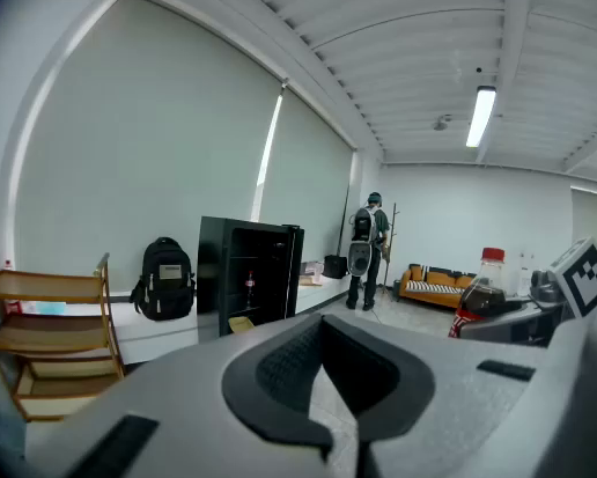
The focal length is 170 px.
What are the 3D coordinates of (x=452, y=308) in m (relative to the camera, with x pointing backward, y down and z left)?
(-2.250, 1.272, -2.650)

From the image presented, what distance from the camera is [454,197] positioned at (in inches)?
101.64

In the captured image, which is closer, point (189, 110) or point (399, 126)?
point (189, 110)

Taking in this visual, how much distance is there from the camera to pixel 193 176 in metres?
1.169

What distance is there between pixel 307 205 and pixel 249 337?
2.151m

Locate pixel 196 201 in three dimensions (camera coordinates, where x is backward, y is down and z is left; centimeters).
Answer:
(-122.1, -26.8, 77.1)

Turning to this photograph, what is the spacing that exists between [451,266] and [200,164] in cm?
407.7

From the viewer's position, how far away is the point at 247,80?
1.246 m

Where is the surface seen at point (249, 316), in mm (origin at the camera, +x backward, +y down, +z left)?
(-1035, 478, 310)

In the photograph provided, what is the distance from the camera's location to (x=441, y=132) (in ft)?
6.755

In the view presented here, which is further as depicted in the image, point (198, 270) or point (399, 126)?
point (399, 126)

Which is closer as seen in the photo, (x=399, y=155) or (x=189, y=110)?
(x=189, y=110)

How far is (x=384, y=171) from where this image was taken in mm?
3491

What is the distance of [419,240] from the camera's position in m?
3.000

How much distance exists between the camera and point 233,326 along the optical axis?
3.074 feet

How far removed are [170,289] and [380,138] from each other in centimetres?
379.0

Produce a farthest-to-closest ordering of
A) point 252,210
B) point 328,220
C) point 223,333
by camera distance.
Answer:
point 328,220
point 252,210
point 223,333

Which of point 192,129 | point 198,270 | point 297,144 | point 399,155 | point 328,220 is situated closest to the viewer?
point 198,270

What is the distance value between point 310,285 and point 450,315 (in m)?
2.323

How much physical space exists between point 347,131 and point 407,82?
1151 millimetres

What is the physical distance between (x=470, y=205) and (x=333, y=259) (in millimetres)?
2924

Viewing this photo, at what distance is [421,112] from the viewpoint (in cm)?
180.9

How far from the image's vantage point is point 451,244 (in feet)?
8.546
